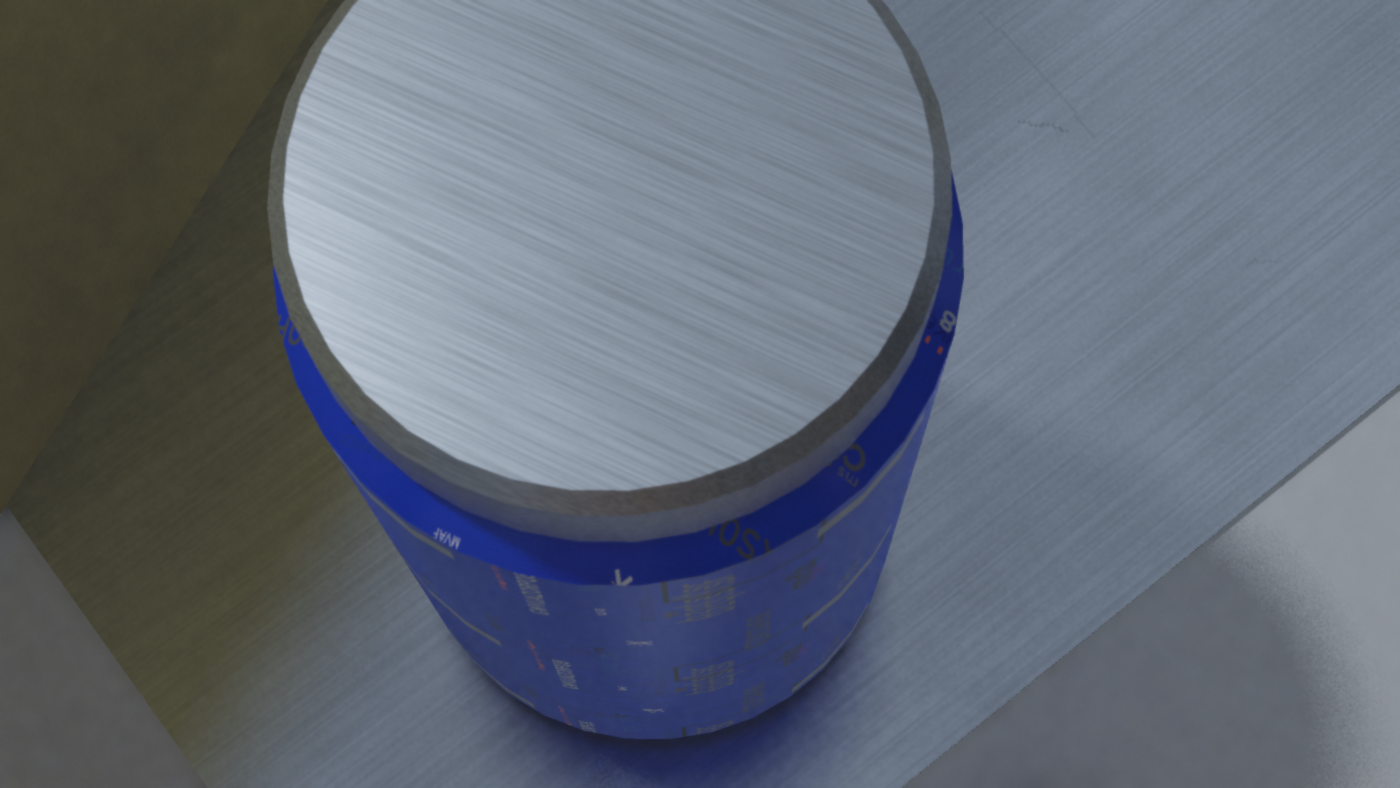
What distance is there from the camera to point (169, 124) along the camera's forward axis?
13.55 inches

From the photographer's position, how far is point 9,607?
1.150 feet

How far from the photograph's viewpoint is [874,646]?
0.345 m

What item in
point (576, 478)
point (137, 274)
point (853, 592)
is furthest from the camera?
point (137, 274)

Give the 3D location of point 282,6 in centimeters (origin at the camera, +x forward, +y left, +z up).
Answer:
(36.3, 6.9, 6.4)

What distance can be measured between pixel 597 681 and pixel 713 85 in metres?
0.095

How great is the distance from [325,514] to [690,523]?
0.146 meters

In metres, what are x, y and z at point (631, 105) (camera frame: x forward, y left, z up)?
(0.222, 0.007, 0.029)

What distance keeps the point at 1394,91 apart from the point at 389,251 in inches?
8.51

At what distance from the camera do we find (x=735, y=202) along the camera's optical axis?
219 mm

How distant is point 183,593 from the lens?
349 mm

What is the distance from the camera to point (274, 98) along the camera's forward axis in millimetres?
374

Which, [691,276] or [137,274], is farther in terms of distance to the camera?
[137,274]

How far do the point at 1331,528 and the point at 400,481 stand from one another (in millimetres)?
180

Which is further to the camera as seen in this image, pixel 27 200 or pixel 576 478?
pixel 27 200

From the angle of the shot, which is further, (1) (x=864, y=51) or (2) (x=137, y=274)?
(2) (x=137, y=274)

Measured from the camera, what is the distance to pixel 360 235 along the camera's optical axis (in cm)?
21.9

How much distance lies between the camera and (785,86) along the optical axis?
223 millimetres

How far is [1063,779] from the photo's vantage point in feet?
1.117

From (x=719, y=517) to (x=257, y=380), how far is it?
0.158m

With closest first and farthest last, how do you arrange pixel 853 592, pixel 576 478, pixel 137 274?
pixel 576 478
pixel 853 592
pixel 137 274

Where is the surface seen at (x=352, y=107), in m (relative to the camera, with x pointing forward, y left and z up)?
(0.223, 0.035, 0.029)

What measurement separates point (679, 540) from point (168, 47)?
147mm
